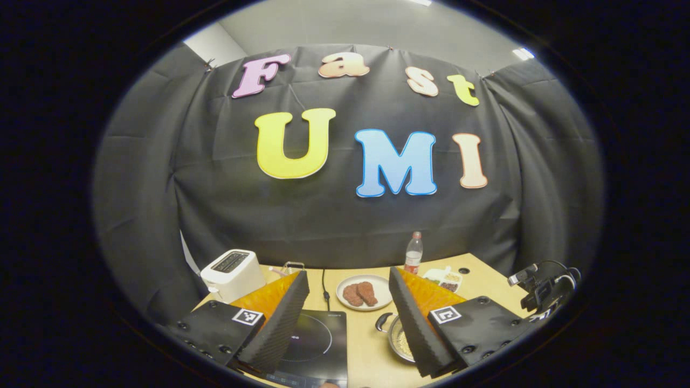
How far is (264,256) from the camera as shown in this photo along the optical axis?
0.683 meters

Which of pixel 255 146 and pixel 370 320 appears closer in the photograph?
pixel 370 320

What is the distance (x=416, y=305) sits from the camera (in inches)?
2.99

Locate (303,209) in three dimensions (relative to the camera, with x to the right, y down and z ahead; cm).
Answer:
(-15.8, 6.2, 65.7)

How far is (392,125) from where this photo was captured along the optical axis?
61.9 centimetres

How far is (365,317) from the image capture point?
392mm

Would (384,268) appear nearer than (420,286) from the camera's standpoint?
No

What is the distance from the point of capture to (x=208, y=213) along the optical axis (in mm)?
625

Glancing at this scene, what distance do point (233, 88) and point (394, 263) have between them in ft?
4.157

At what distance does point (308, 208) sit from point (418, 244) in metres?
0.440

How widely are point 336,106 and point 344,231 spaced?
58.0 centimetres

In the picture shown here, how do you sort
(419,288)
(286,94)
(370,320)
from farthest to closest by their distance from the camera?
(286,94) → (370,320) → (419,288)

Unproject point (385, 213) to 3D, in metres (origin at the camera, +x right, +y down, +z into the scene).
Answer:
(0.165, 0.079, 0.660)

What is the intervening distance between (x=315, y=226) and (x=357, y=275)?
0.275 metres

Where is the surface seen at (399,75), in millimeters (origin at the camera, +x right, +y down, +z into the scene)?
(258, -633, 583)

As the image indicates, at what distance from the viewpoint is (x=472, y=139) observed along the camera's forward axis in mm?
601

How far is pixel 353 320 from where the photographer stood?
0.380 m

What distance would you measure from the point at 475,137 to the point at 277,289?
92.7 centimetres

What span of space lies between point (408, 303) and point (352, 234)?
0.606m

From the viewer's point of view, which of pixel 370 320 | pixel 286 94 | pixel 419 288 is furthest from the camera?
pixel 286 94

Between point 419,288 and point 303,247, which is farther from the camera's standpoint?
point 303,247

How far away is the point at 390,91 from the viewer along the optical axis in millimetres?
601

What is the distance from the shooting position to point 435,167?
2.067 ft
